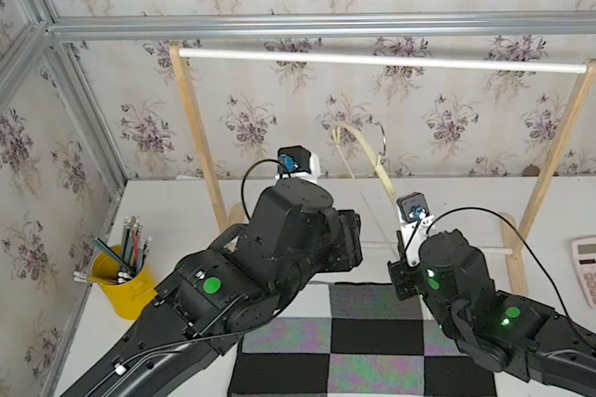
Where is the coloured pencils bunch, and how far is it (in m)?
(127, 264), 0.957 m
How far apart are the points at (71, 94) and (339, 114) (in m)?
0.538
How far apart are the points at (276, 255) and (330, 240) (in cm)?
13.0
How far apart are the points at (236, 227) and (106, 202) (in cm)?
86.8
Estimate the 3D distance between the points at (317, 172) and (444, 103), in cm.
60.8
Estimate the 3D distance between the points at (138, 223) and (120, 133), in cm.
34.0
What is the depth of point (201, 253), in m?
0.480
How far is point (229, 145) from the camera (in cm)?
119.8
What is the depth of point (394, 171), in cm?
126.6
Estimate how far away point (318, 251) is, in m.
0.572
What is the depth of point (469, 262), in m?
0.558
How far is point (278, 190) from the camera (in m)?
0.481
